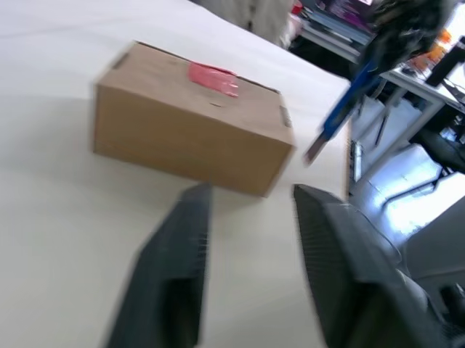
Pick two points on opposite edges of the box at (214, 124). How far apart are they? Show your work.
True span ≈ 13.6 cm
Opposite edges: (97, 91), (293, 147)
Span in the image = √((293 − 97)² + (147 − 91)²) = 204 px
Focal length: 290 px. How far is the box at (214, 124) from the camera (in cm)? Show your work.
Depth = focal length × true span / span in the image = 290 × 13.6 / 204 = 19.3 cm
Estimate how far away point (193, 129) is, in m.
0.20
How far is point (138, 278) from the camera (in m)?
0.06
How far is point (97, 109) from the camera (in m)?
0.19
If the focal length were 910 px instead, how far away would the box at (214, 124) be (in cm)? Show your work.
Depth = focal length × true span / span in the image = 910 × 13.6 / 204 = 60.7 cm
